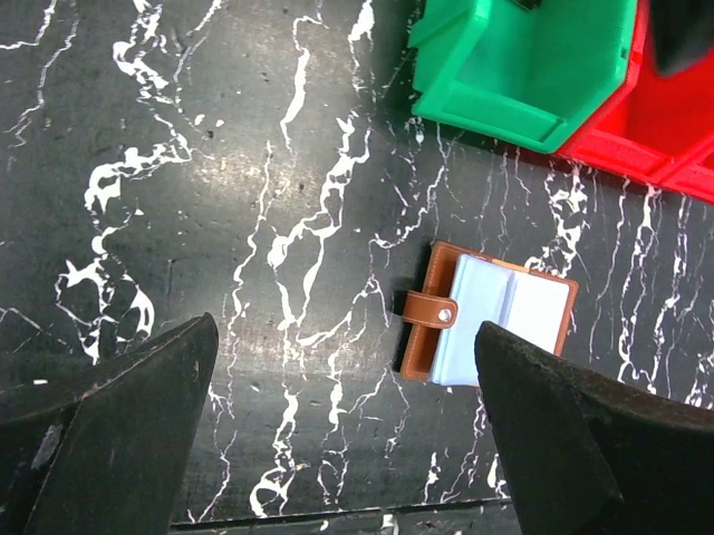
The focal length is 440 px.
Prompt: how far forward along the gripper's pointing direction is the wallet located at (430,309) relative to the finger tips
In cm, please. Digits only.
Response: 9.1

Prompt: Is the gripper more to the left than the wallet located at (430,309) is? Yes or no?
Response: Yes

